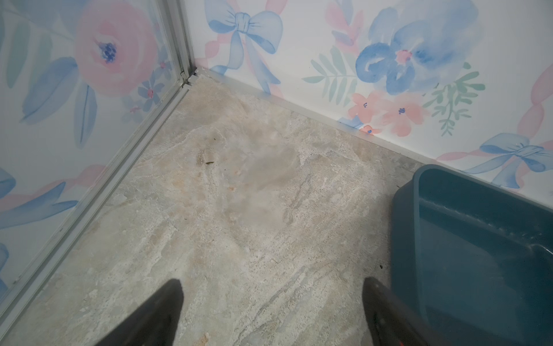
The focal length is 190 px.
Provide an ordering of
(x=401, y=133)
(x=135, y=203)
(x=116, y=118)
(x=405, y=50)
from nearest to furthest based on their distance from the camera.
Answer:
(x=135, y=203) → (x=405, y=50) → (x=116, y=118) → (x=401, y=133)

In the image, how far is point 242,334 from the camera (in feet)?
0.77

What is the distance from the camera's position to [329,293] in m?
0.27

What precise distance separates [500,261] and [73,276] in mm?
645

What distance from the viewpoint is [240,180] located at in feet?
1.05

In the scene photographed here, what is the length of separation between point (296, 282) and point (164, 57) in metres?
0.45

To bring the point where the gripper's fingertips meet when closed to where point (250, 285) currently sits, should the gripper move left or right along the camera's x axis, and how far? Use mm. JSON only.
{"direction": "left", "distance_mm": 30}

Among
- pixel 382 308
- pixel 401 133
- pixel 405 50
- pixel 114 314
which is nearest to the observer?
pixel 382 308

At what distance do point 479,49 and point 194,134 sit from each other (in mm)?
444

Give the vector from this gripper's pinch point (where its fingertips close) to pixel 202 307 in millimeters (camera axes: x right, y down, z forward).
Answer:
(-87, 102, 145)

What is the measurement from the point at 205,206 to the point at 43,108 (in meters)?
0.21

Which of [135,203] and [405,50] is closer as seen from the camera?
[135,203]

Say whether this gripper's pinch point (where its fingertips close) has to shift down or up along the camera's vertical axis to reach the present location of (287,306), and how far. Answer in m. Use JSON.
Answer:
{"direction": "down", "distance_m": 0.111}

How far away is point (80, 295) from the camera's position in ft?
0.74

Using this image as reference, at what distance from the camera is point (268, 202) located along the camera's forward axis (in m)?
0.31

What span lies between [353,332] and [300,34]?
0.43 meters

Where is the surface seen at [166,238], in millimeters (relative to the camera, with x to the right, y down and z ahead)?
(-145, 80, 265)

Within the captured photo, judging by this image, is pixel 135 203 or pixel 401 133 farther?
pixel 401 133

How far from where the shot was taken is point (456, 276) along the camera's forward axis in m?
0.31

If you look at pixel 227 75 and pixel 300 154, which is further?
pixel 227 75

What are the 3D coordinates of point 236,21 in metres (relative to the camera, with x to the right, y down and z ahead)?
(-0.063, -0.254, 0.340)

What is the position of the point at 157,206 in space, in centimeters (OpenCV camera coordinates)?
(-16.6, 4.0, 28.0)

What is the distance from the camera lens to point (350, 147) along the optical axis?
389mm

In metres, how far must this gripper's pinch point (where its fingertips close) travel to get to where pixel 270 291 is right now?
0.19

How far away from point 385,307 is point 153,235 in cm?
28.0

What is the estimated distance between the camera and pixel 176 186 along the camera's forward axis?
29.6cm

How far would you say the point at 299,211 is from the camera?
1.029ft
